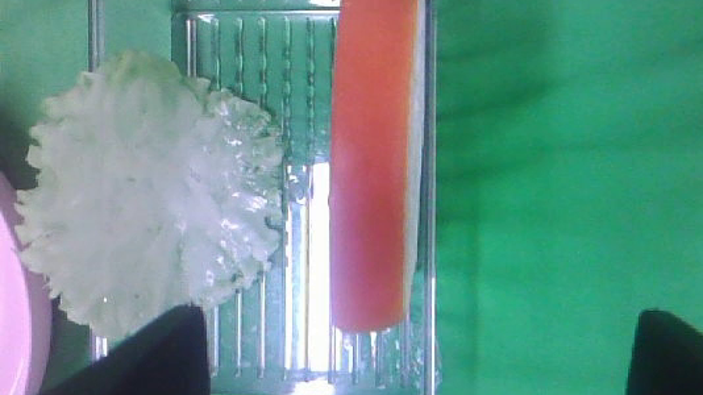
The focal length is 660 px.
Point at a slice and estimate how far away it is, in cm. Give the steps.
Location: (378, 65)
Opposite edges: (331, 146), (421, 150)
Apparent span = √((421 - 331)² + (150 - 146)²) = 90 px
Physical span ≈ 2.4 cm
Distance from the camera = focal length × physical span / apparent span = 660 × 2.4 / 90 = 17.6 cm
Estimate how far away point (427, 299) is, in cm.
28.8
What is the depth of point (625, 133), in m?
0.28
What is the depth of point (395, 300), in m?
0.17
